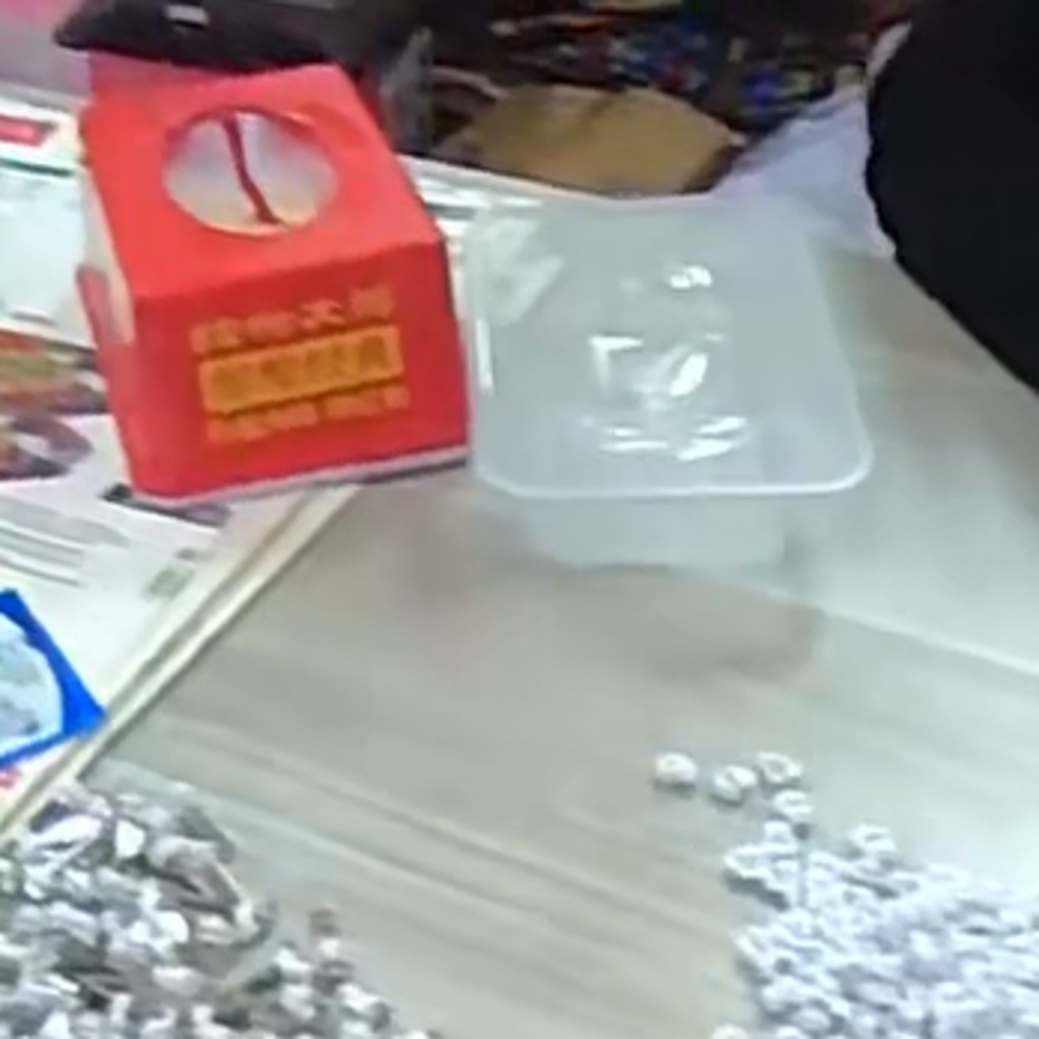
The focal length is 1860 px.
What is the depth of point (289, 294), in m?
0.557
